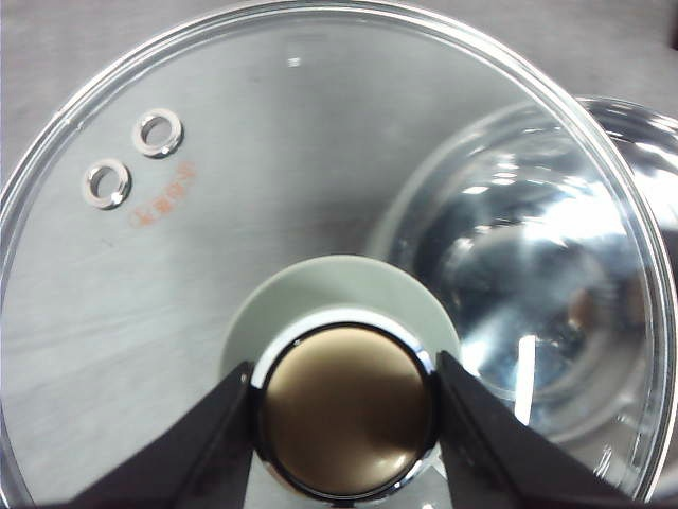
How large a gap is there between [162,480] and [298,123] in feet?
1.272

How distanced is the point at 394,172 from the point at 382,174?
0.034 ft

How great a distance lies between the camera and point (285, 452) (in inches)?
3.29

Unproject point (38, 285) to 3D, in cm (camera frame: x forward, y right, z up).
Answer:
(39.7, -25.7, -2.6)

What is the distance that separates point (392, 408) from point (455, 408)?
1.3 cm

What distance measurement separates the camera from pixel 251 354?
0.113m

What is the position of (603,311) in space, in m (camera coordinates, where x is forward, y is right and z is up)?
(0.339, 0.175, -0.040)

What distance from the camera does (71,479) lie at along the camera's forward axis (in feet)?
1.237

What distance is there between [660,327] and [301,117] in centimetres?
32.8

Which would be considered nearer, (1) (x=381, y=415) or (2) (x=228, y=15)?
(1) (x=381, y=415)

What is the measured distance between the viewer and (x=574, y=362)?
35.0cm

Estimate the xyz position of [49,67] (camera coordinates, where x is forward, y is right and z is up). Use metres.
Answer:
(0.424, -0.267, 0.164)

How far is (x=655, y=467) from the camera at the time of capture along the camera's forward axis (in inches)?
6.49

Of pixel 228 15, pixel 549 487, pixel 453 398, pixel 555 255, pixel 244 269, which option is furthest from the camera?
pixel 244 269

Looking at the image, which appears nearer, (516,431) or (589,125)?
(516,431)

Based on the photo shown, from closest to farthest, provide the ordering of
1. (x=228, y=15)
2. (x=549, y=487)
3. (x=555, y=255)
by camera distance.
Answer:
(x=549, y=487) < (x=228, y=15) < (x=555, y=255)

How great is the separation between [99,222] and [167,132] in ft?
0.314

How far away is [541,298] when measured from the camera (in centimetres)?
35.2

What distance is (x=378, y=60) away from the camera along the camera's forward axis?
43.1cm

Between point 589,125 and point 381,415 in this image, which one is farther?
point 589,125

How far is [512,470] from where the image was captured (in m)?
0.064

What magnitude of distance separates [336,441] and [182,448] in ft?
0.094

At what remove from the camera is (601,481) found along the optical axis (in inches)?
2.44
